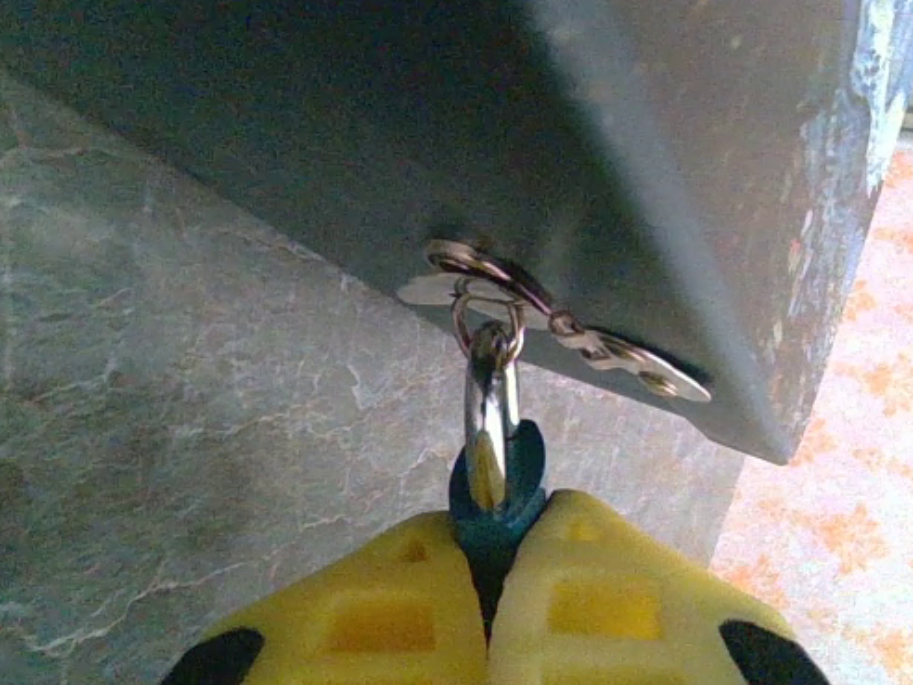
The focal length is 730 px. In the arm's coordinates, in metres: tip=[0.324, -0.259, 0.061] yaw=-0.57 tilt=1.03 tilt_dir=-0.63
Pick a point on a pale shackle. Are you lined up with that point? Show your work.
Pale shackle: at (492, 390)
Spot straight below the gripper: (232, 416)
Error right in the image ≈ 0.000 m
Error up in the image ≈ 0.025 m
Image right, in the arm's axes = (cos(yaw), sin(yaw)) = (cos(-0.57), sin(-0.57)) = (0.842, -0.540)
Image up, in the arm's axes = (-sin(yaw), cos(yaw)) = (0.540, 0.842)
Move = error right × image right + error up × image up = 0.000 × (0.842, -0.540) + 0.025 × (0.540, 0.842) = (0.014, 0.021) m
New position = tip + move = (0.324, -0.259) + (0.014, 0.021) = (0.338, -0.238) m
Distance to move = √(0.014² + 0.021²) = 0.025 m
Lined up (within 0.02 m)? 0.025 ≥ 0.02, so no
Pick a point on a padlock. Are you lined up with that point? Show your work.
Padlock: at (496, 504)
Spot straight below the gripper: (232, 416)
Error right in the image ≈ -0.005 m (as if seen from straight overhead; perspective puts the point's pixel right of the landing spot)
Error up in the image ≈ 0.013 m (as if seen from straight overhead; perspective puts the point's pixel below the landing spot)
Image right, in the arm's axes = (cos(yaw), sin(yaw)) = (cos(-0.57), sin(-0.57)) = (0.842, -0.540)
Image up, in the arm's axes = (-sin(yaw), cos(yaw)) = (0.540, 0.842)
Move = error right × image right + error up × image up = -0.005 × (0.842, -0.540) + 0.013 × (0.540, 0.842) = (0.003, 0.014) m
New position = tip + move = (0.324, -0.259) + (0.003, 0.014) = (0.327, -0.245) m
Distance to move = √(0.003² + 0.014²) = 0.014 m
Lined up (within 0.02 m)? 0.014 < 0.02, so yes
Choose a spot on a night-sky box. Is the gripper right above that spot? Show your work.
Night-sky box: at (455, 47)
Spot straight below the gripper: (232, 416)
Error right in the image ≈ -0.018 m (as if seen from straight overhead; perspective puts the point's pixel right of the landing spot)
Error up in the image ≈ 0.066 m
Image right, in the arm's axes = (cos(yaw), sin(yaw)) = (cos(-0.57), sin(-0.57)) = (0.842, -0.540)
Image up, in the arm's axes = (-sin(yaw), cos(yaw)) = (0.540, 0.842)
Move = error right × image right + error up × image up = -0.018 × (0.842, -0.540) + 0.066 × (0.540, 0.842) = (0.020, 0.065) m
New position = tip + move = (0.324, -0.259) + (0.020, 0.065) = (0.344, -0.194) m
Distance to move = √(0.020² + 0.065²) = 0.068 m
Lined up (within 0.02 m)? 0.068 ≥ 0.02, so no
